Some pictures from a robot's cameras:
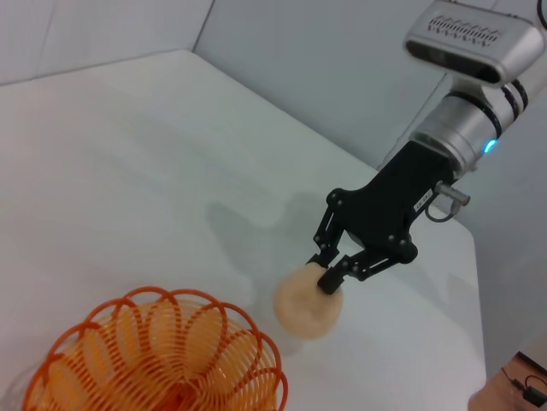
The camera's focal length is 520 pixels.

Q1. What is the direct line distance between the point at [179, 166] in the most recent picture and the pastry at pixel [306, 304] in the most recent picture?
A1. approximately 245 millimeters

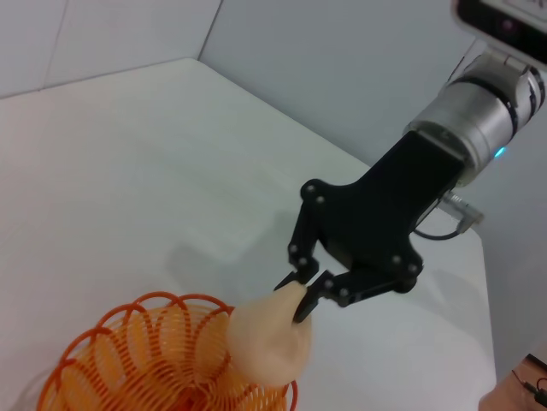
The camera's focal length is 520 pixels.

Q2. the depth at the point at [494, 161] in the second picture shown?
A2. approximately 822 millimeters

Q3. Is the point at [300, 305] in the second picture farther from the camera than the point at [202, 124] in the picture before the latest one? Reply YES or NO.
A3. NO

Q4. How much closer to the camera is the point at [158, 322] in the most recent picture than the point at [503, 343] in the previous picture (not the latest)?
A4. 566 millimeters

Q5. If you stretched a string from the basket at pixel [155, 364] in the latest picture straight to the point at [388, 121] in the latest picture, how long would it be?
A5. approximately 621 millimeters

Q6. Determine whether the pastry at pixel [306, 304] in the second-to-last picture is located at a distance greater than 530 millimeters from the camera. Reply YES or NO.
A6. NO

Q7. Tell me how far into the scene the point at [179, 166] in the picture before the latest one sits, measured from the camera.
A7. approximately 585 millimeters

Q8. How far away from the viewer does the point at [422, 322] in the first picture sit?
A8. approximately 575 millimeters

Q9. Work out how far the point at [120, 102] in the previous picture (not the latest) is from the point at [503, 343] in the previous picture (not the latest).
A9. approximately 755 millimeters

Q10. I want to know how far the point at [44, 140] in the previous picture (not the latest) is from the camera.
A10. approximately 503 millimeters

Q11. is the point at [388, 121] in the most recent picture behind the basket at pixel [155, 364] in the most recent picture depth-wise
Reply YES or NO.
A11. YES

